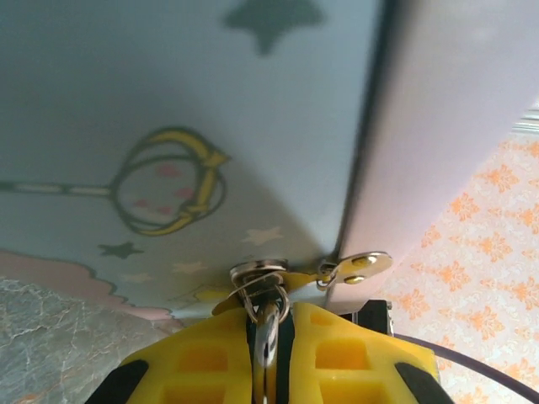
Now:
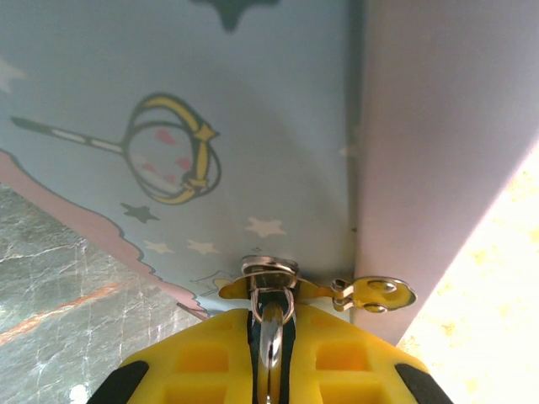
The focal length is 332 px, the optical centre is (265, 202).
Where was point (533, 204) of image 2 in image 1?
[439, 247]
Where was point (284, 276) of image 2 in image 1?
moved
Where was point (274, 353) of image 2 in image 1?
moved
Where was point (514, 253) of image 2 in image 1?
[434, 294]
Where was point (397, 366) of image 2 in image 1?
on the gripper
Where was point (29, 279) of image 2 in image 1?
out of view
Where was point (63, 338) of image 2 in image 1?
out of view
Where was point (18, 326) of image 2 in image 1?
out of view
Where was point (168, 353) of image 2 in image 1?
on the gripper
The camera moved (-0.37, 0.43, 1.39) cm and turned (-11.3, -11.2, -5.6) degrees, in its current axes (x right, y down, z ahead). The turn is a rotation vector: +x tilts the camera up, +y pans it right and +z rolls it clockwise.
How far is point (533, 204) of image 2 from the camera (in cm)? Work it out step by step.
Same point in image 1: (439, 247)
Lens distortion: small
Without the rotation = (439, 247) rotated by (11.3, 11.2, 5.6) degrees = (526, 205)
Parallax in x = 526 - 533 = -7 px, too small to triangulate
Estimated depth ≈ 56.9 cm
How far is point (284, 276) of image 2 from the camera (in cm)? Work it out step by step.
Same point in image 1: it moved, so can't triangulate
Estimated depth ≈ 7.8 cm
